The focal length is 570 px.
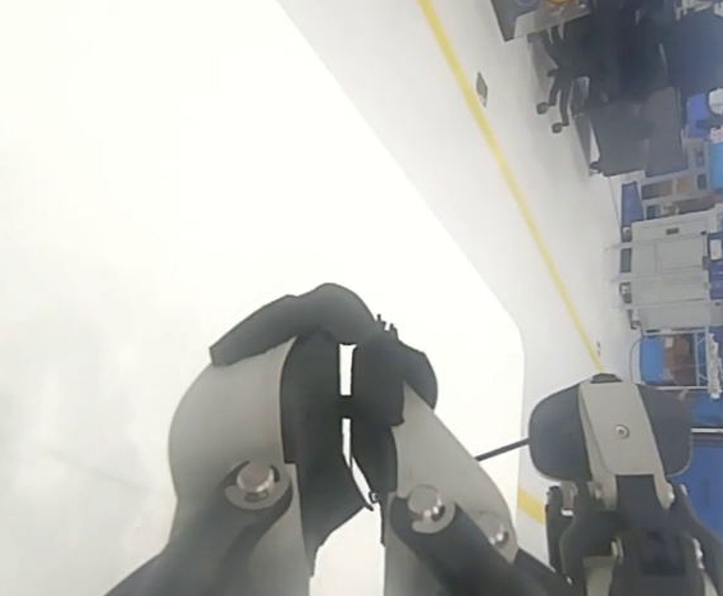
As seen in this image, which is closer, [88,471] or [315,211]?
[88,471]

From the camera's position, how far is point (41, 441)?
0.21 metres

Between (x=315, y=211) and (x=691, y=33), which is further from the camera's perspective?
(x=691, y=33)

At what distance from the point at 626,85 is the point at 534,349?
5.808 ft

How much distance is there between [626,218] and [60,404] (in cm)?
648.2

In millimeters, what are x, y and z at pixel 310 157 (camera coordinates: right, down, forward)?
(-34, -88, 387)

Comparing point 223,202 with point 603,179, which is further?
point 603,179

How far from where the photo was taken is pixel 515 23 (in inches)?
115.97

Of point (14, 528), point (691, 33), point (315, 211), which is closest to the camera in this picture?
point (14, 528)

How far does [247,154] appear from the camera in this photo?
1.094 feet

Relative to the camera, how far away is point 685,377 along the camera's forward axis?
600.9 cm

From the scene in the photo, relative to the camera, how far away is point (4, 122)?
217mm

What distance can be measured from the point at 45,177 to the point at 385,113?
1.75 metres

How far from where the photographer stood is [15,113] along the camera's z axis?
0.22m

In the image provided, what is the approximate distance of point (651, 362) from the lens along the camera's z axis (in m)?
6.16

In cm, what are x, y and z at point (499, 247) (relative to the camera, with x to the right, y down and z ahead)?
(64.1, -21.0, 270.9)

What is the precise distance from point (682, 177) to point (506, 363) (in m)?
6.38

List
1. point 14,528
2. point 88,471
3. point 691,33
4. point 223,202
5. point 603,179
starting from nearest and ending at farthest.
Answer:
1. point 14,528
2. point 88,471
3. point 223,202
4. point 691,33
5. point 603,179

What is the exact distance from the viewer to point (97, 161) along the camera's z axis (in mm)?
248

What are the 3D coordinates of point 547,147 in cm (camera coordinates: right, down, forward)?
(110.8, -86.4, 356.2)

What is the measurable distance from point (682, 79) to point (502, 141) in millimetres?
1506

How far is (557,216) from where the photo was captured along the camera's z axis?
3636 millimetres

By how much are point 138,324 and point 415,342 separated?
280 millimetres
